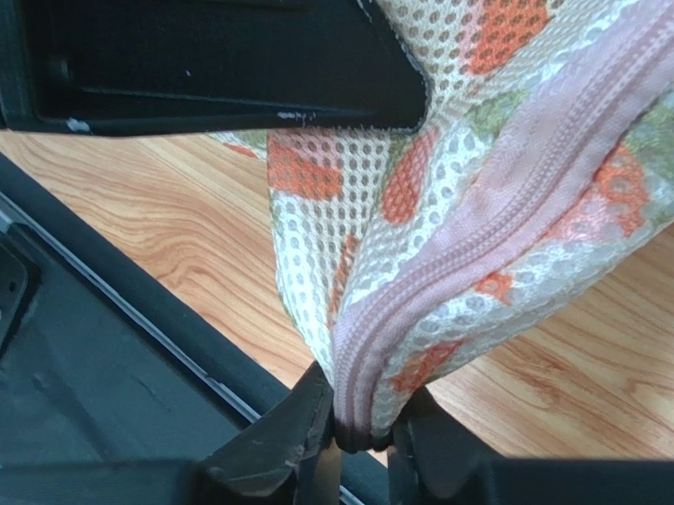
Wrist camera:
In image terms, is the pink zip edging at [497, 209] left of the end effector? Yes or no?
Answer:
No
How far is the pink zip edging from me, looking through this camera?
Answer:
0.091 meters
